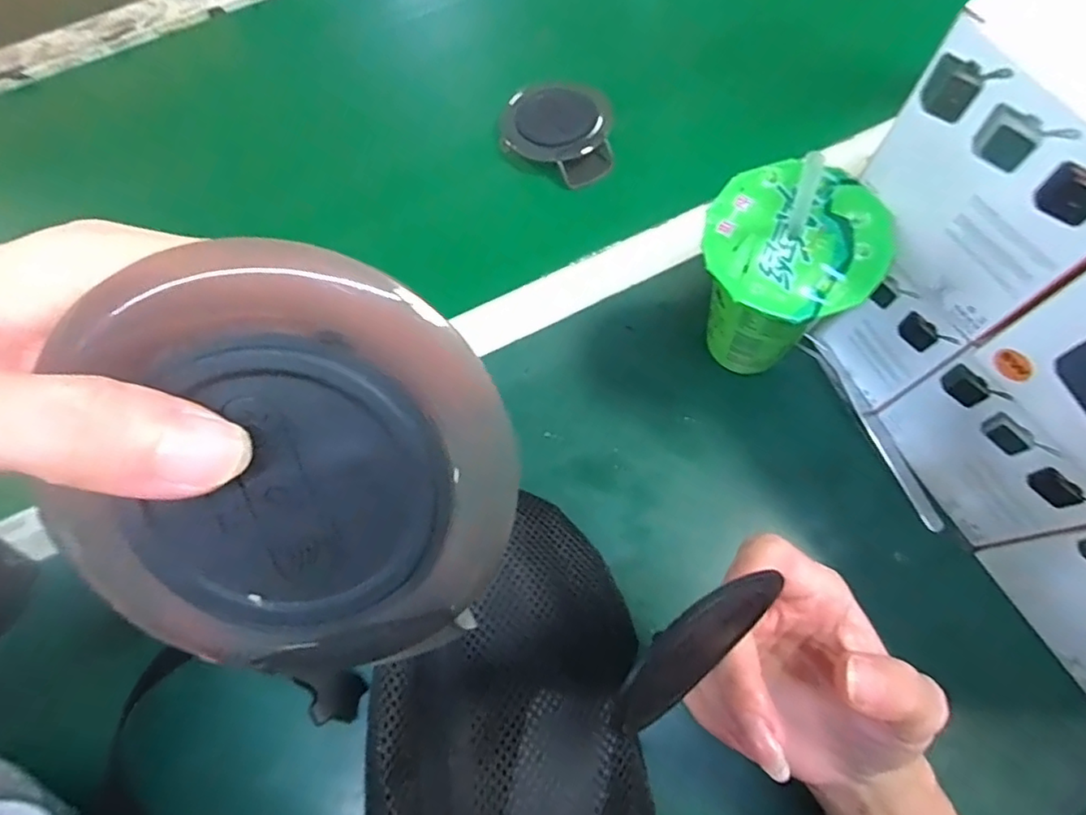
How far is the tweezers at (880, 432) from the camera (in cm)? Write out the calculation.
Opposite edges: (804, 334), (943, 530)
Physical span parallel to the image plane ≈ 15.7 cm
Span in pixels = √((943 − 804)² + (530 − 334)²) = 240 px
Focal length ≈ 590 px
Distance = focal length × physical span / span in pixels = 590 × 15.7 / 240 = 38.6 cm
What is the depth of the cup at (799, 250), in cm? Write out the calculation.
Opposite edges: (771, 163), (769, 369)
Physical span parallel to the image plane ≈ 11.6 cm
Span in pixels = √((771 − 769)² + (369 − 163)²) = 206 px
Distance = focal length × physical span / span in pixels = 590 × 11.6 / 206 = 33.2 cm
